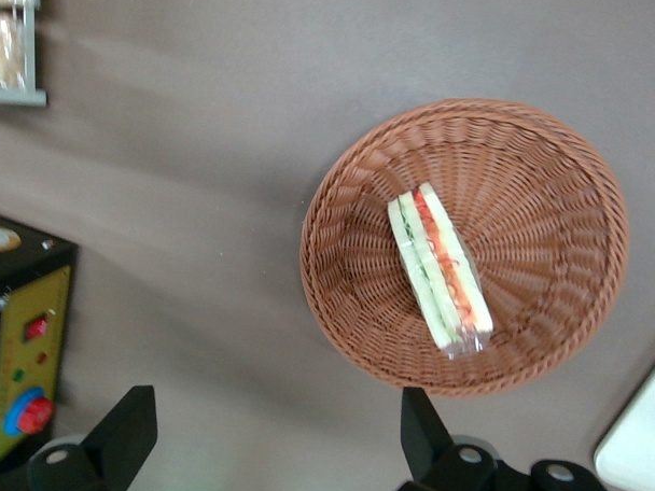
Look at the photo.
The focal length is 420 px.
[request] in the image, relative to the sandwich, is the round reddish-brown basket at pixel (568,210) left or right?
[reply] Right
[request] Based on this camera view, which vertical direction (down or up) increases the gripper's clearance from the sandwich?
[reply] Down
